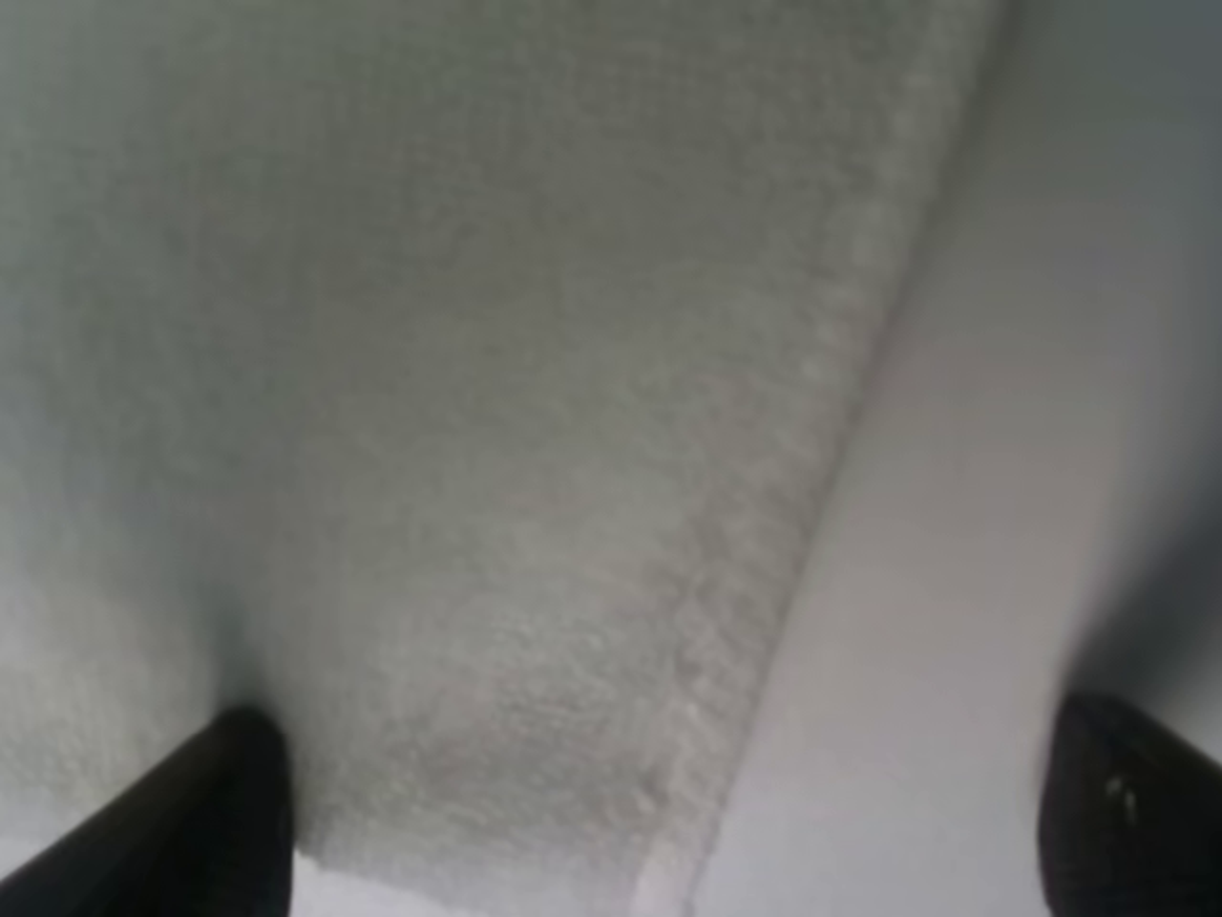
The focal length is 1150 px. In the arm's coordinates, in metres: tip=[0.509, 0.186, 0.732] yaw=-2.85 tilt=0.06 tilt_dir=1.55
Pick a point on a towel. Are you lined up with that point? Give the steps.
Towel: pixel (480, 440)
Going straight down, the gripper lands at: (653, 747)
Offset right in the picture ≈ -0.017 m
Offset up in the picture ≈ 0.035 m
Picture right, in the arm's axes = (cos(yaw), sin(yaw)) = (cos(-2.85), sin(-2.85)) = (-0.958, -0.287)
Picture up, in the arm's axes = (-sin(yaw), cos(yaw)) = (0.287, -0.958)
Move = offset right × picture right + offset up × picture up = -0.017 × (-0.958, -0.287) + 0.035 × (0.287, -0.958) = (0.026, -0.029) m
Target = tip + move = (0.509, 0.186) + (0.026, -0.029) = (0.535, 0.157) m
Distance to move = √(0.026² + (-0.029)²) = 0.039 m
Lined up (within 0.02 m)? 0.039 ≥ 0.02, so no
